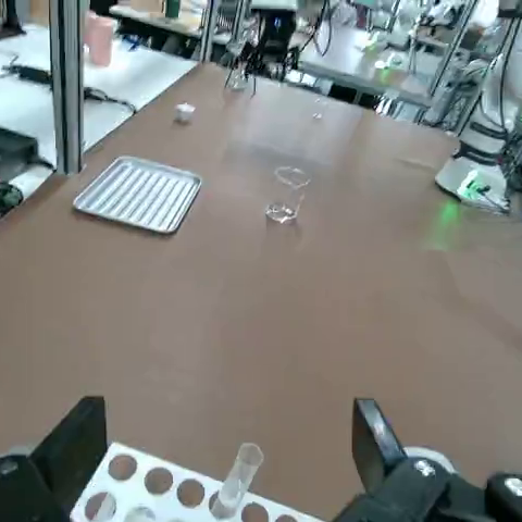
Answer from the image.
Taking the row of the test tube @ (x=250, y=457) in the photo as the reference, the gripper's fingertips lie above it.
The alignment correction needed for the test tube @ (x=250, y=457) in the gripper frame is 0.1 inches right and 4.1 inches down.
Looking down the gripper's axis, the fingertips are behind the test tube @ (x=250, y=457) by 5.3 inches.
